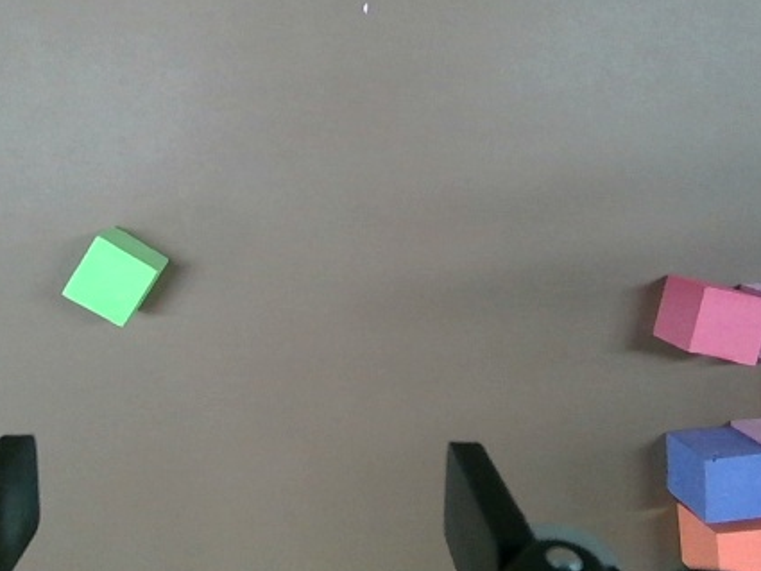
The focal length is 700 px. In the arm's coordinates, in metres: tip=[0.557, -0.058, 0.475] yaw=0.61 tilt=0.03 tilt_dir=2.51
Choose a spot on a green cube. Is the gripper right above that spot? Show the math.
Green cube: at (115, 278)
Spot straight below the gripper: (281, 250)
Offset right in the image ≈ -0.140 m
Offset up in the image ≈ -0.016 m
Image right, in the arm's axes = (cos(yaw), sin(yaw)) = (cos(0.61), sin(0.61)) = (0.820, 0.573)
Image up, in the arm's axes = (-sin(yaw), cos(yaw)) = (-0.573, 0.820)
Move = offset right · image right + offset up · image up = -0.140 · (0.820, 0.573) + (-0.016) · (-0.573, 0.820) = (-0.106, -0.093) m
Goal = tip + move = (0.557, -0.058) + (-0.106, -0.093) = (0.451, -0.151) m
Length of the move = √((-0.106)² + (-0.093)²) = 0.141 m
Lined up (within 0.02 m)? 0.141 ≥ 0.02, so no
